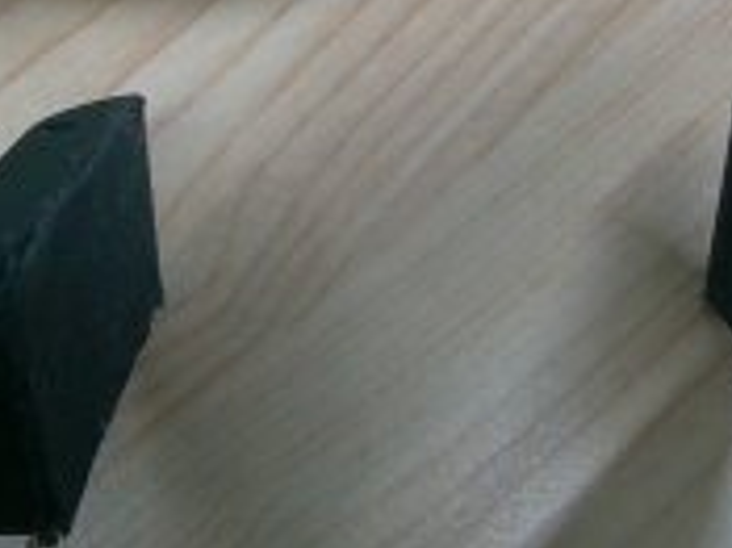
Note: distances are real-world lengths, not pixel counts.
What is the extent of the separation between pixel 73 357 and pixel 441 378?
4.1 centimetres

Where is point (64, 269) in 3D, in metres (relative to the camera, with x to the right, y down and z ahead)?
(-0.025, 0.000, 0.075)

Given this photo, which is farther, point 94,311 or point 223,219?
point 223,219

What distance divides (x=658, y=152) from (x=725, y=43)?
0.020 metres

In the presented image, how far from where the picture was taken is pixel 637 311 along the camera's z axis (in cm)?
10.4

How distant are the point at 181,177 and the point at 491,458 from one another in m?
0.049

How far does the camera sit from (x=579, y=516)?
0.097m

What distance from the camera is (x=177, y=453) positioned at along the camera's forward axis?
99 mm

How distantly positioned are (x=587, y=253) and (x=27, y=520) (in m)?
0.066

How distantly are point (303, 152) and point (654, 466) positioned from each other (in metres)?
0.054

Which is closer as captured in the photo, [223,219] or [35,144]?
[35,144]

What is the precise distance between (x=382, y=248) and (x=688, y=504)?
0.140ft

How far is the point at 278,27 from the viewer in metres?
0.117

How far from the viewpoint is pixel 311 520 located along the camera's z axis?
9.6cm

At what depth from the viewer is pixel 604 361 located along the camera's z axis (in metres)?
0.102

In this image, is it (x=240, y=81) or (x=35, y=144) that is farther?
(x=240, y=81)

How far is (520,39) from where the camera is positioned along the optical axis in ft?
0.382

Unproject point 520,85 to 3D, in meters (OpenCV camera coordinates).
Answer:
(0.020, -0.024, 0.114)

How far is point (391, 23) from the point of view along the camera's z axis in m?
0.117

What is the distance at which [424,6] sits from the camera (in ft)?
0.388

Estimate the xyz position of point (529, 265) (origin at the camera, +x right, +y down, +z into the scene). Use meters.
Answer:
(0.019, -0.001, 0.106)
